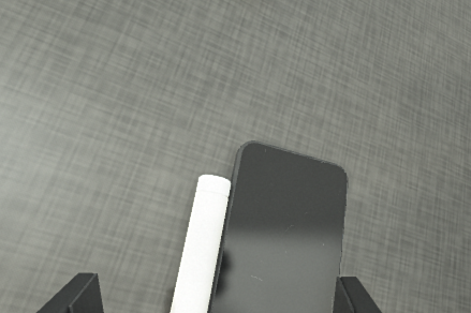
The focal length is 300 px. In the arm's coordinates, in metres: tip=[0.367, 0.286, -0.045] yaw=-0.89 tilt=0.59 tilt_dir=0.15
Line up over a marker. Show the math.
Marker: pixel (199, 262)
Spot straight below the gripper: (193, 274)
Error right in the picture ≈ 0.002 m
Error up in the picture ≈ 0.006 m
Picture right, in the arm's axes = (cos(yaw), sin(yaw)) = (cos(-0.89), sin(-0.89)) = (0.629, -0.777)
Picture up, in the arm's axes = (-sin(yaw), cos(yaw)) = (0.777, 0.629)
Move = error right * picture right + error up * picture up = 0.002 * (0.629, -0.777) + 0.006 * (0.777, 0.629) = (0.006, 0.002) m
New position = tip + move = (0.367, 0.286) + (0.006, 0.002) = (0.373, 0.288) m
Length of the move = sqrt(0.006^2 + 0.002^2) = 0.006 m
Already lined up (within 0.02 m)? 0.006 < 0.02, so yes
